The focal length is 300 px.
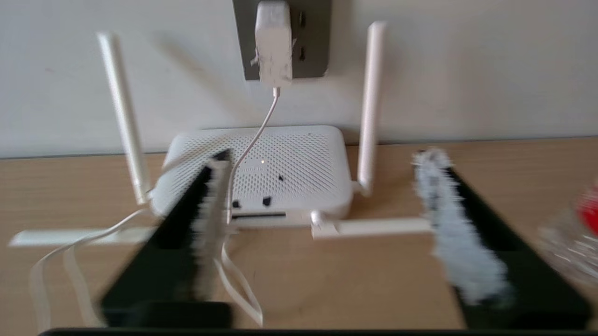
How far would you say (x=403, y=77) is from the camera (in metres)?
0.33

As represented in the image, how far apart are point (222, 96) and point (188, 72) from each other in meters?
0.04

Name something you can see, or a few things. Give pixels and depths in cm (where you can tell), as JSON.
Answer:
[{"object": "router", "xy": [299, 164]}, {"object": "white adapter", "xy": [273, 42]}, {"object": "dark grey wall socket", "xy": [315, 37], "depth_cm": 28.2}]

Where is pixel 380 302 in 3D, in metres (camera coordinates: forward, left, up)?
(0.273, -0.072, -0.117)

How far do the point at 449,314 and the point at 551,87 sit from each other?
0.915 ft

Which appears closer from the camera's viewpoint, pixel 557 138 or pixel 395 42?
pixel 395 42

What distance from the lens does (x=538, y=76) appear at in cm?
33.0

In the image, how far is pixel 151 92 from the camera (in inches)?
12.73

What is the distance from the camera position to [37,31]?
276mm

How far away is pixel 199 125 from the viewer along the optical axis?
357 mm

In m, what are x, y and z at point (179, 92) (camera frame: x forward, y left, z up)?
(0.326, 0.129, 0.085)

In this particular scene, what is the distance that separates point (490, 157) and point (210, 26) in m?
0.36

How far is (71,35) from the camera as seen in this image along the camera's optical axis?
11.01 inches

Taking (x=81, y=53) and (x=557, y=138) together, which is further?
(x=557, y=138)

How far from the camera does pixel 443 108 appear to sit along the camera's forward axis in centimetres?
35.5

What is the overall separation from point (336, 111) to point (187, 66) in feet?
0.54

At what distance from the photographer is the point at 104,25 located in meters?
0.28

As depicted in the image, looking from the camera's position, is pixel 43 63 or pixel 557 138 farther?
pixel 557 138
